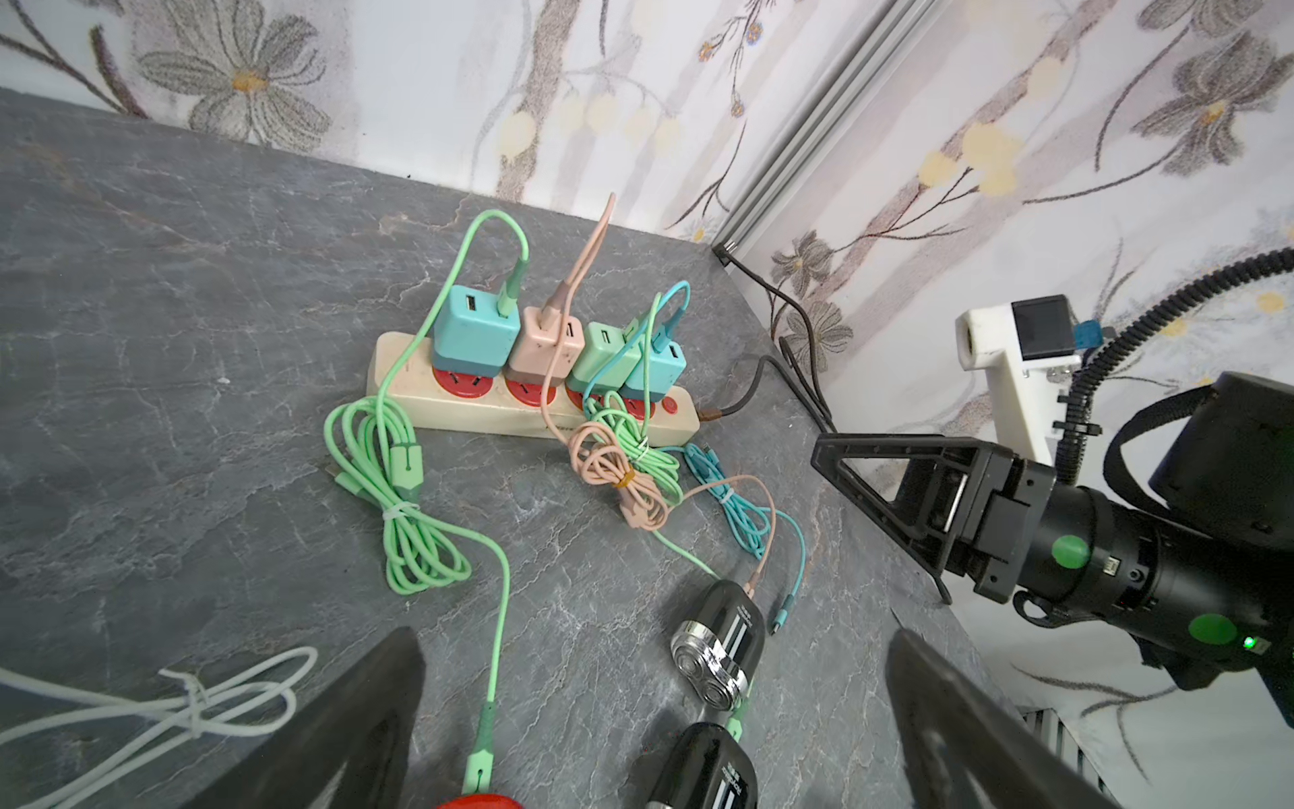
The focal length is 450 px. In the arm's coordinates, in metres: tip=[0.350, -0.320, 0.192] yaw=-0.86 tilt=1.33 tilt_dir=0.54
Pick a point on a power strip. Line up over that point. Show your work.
Power strip: at (492, 411)
Spot straight below the gripper: (428, 781)
Gap right in the image ≈ -0.028 m, ignoring height (the point only appears right of the landing spot because of the viewpoint)
Gap up in the image ≈ 0.169 m
Image right, in the arm's axes = (cos(yaw), sin(yaw)) = (cos(-0.86), sin(-0.86)) = (0.652, -0.758)
Image up, in the arm's axes = (-sin(yaw), cos(yaw)) = (0.758, 0.652)
Move = gap right × image right + gap up × image up = -0.028 × (0.652, -0.758) + 0.169 × (0.758, 0.652) = (0.110, 0.131) m
New position = tip + move = (0.350, -0.320) + (0.110, 0.131) = (0.460, -0.189) m
Length of the move = √(0.110² + 0.131²) = 0.171 m
Lined up already (within 0.02 m)? 0.171 ≥ 0.02, so no
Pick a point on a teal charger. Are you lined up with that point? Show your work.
Teal charger: at (474, 335)
Spot straight below the gripper: (428, 781)
Gap right in the image ≈ -0.057 m, ignoring height (the point only appears right of the landing spot because of the viewpoint)
Gap up in the image ≈ 0.178 m
Image right, in the arm's axes = (cos(yaw), sin(yaw)) = (cos(-0.86), sin(-0.86)) = (0.652, -0.758)
Image up, in the arm's axes = (-sin(yaw), cos(yaw)) = (0.758, 0.652)
Move = gap right × image right + gap up × image up = -0.057 × (0.652, -0.758) + 0.178 × (0.758, 0.652) = (0.098, 0.159) m
New position = tip + move = (0.350, -0.320) + (0.098, 0.159) = (0.448, -0.161) m
Length of the move = √(0.098² + 0.159²) = 0.187 m
Lined up (within 0.02 m)? 0.187 ≥ 0.02, so no
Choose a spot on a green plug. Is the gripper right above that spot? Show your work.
Green plug: at (482, 754)
Spot straight below the gripper: (428, 781)
Gap right in the image ≈ 0.015 m
Gap up in the image ≈ 0.007 m
Image right, in the arm's axes = (cos(yaw), sin(yaw)) = (cos(-0.86), sin(-0.86)) = (0.652, -0.758)
Image up, in the arm's axes = (-sin(yaw), cos(yaw)) = (0.758, 0.652)
Move = gap right × image right + gap up × image up = 0.015 × (0.652, -0.758) + 0.007 × (0.758, 0.652) = (0.015, -0.007) m
New position = tip + move = (0.350, -0.320) + (0.015, -0.007) = (0.365, -0.327) m
Length of the move = √(0.015² + (-0.007)²) = 0.017 m
Lined up (within 0.02 m)? 0.017 < 0.02, so yes
